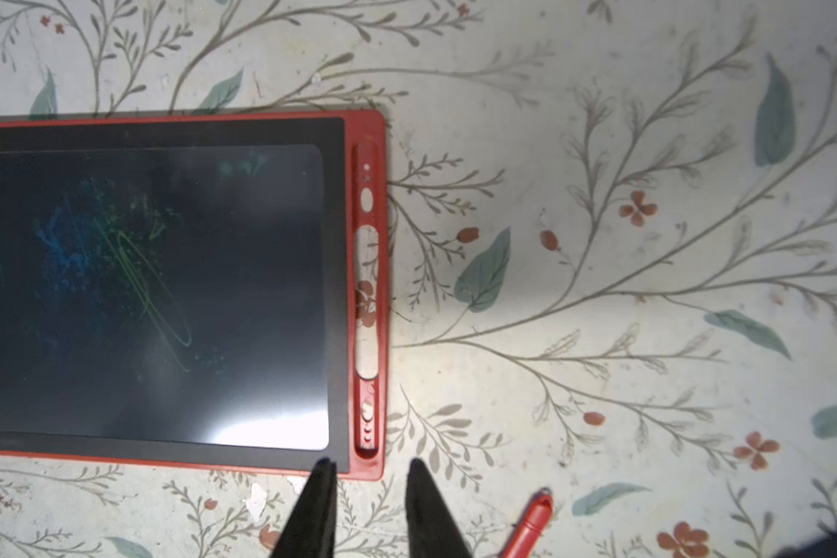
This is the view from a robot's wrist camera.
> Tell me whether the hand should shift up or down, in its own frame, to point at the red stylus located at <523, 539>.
In the gripper's frame, the vertical direction toward the red stylus located at <523, 539> is down.
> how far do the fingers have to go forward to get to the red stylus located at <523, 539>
Roughly 1.2 in ahead of the tips.
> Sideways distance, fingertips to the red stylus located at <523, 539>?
It comes to 2.5 in to the right.
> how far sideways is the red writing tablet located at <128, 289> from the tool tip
For the red writing tablet located at <128, 289>: 4.3 in to the left.
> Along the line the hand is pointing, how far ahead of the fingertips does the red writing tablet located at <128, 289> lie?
3.1 in ahead.
